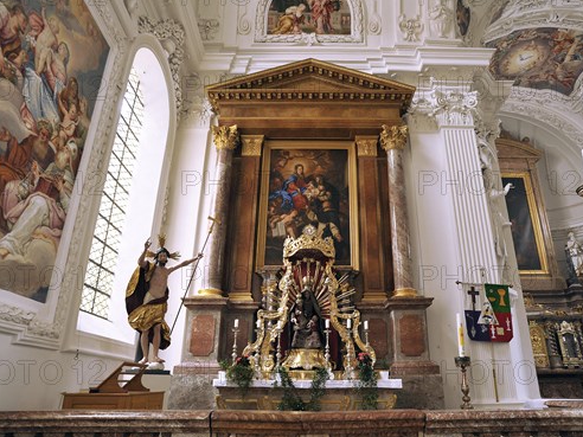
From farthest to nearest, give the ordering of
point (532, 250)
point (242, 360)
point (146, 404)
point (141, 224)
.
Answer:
point (532, 250)
point (141, 224)
point (242, 360)
point (146, 404)

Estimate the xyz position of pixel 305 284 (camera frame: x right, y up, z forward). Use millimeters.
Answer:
(206, -998, 6459)

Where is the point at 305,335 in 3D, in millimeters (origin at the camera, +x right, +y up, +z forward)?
(197, -1683, 6168)

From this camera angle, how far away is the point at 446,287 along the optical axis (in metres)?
6.96

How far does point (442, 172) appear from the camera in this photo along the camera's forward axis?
772 cm

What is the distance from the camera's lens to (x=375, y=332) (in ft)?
21.4

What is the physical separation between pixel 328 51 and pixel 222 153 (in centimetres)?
332

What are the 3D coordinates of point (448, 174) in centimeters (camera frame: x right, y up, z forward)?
(281, 79, 764)

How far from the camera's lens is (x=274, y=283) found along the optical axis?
6.68m

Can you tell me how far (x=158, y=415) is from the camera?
2.39 metres

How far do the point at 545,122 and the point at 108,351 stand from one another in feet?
48.2

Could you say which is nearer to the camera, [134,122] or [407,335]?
[407,335]

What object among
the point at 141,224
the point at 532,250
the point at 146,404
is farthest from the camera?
the point at 532,250

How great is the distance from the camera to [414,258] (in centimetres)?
717

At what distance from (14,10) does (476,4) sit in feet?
30.3

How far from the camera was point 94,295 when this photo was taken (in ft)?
20.1

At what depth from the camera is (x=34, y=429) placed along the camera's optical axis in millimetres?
2417

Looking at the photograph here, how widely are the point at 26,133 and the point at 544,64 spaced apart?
551 inches

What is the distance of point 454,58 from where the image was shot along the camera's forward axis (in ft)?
27.4

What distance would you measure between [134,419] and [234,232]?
4921 millimetres

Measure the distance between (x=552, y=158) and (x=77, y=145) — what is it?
15.1 m

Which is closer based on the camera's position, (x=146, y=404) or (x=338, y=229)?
(x=146, y=404)

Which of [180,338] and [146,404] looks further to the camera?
[180,338]
